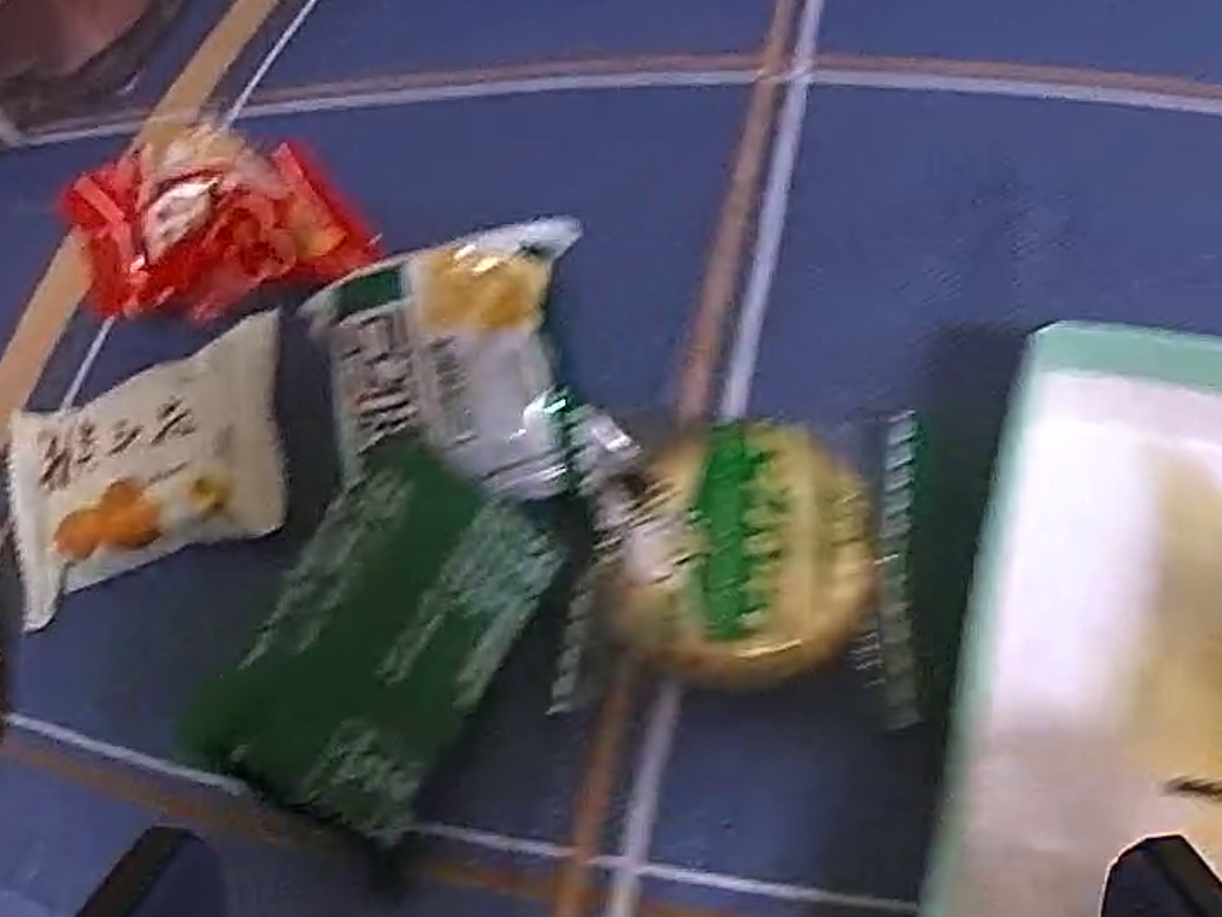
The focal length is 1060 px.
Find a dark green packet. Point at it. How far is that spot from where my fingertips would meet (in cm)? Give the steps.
Where the fingertips would meet: pixel (662, 815), depth ≈ 12.9 cm
Dark green packet: pixel (421, 576), depth ≈ 19.4 cm
Ahead = object depth - fingertip depth = 19.4 - 12.9 = 6.5 cm
Right of the fingertips ≈ -4.4 cm
Down from the fingertips ≈ -2.7 cm
Distance = √(ahead² + right² + down²) = √(6.5² + (-4.4)² + (-2.7)²) = 8.3 cm
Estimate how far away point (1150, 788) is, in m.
0.176
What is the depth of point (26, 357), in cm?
30.0
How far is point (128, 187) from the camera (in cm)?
26.0
